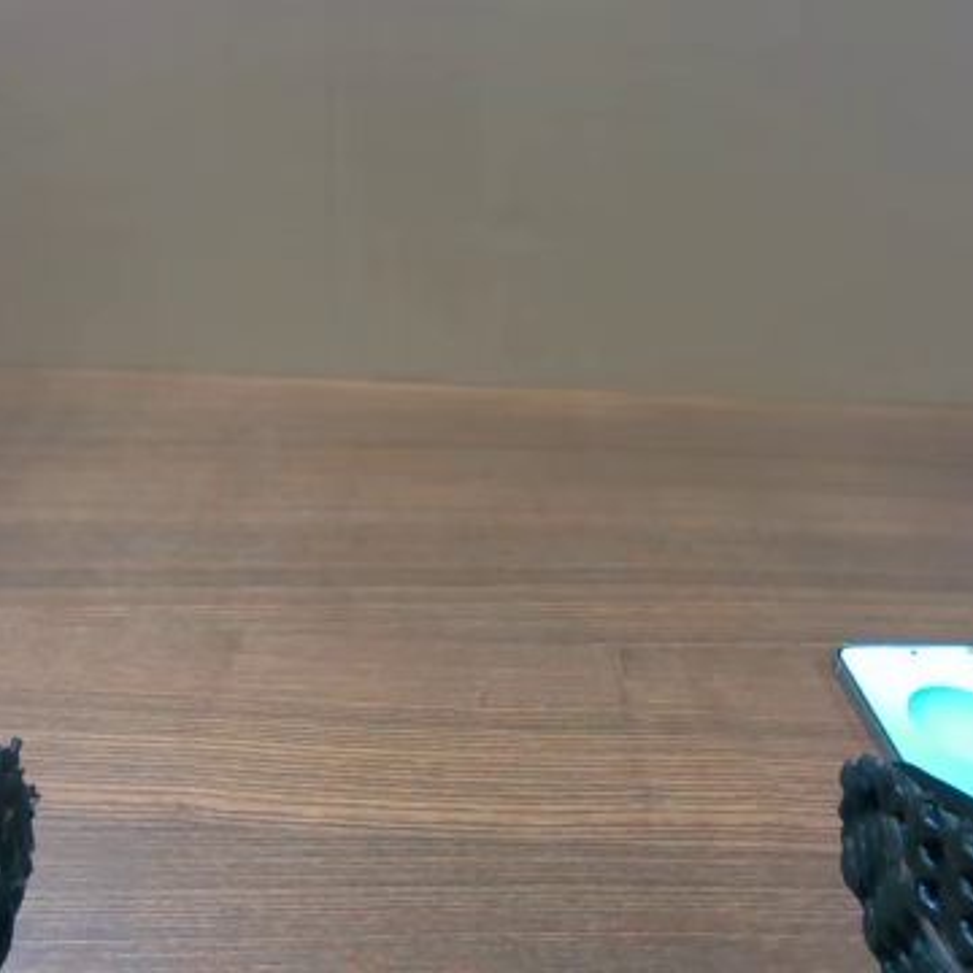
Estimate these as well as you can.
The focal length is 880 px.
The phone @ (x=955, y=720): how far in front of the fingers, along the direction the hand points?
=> 19.7 cm
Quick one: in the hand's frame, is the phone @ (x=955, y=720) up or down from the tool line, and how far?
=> 16.0 cm down
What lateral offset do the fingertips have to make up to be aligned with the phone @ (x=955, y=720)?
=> 19.7 cm to the right
